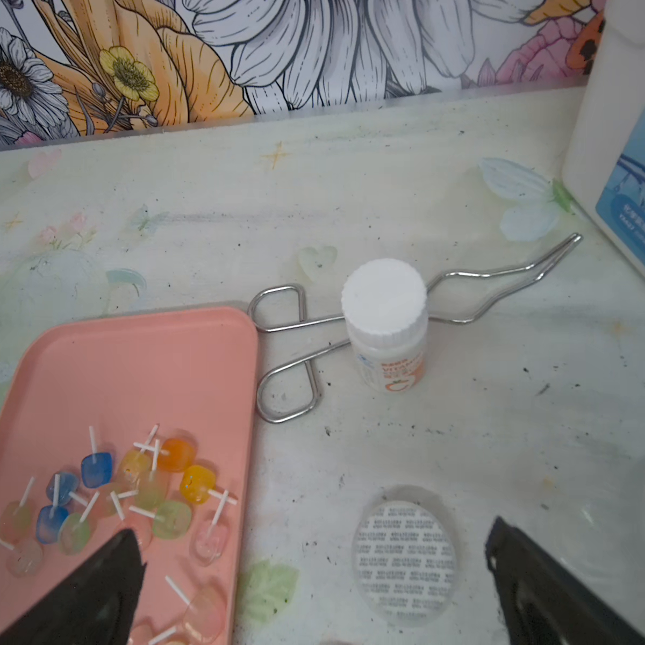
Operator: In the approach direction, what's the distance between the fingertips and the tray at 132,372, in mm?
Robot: around 185 millimeters
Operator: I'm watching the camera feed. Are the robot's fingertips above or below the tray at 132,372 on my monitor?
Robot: below
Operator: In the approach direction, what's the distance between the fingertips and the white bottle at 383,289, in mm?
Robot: around 107 millimeters
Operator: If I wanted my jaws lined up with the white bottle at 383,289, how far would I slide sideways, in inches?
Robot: right by 1.2 inches
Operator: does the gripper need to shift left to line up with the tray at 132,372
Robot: yes
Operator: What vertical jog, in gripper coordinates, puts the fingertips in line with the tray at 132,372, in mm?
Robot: down by 66 millimeters
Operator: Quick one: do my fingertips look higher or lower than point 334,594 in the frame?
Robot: higher
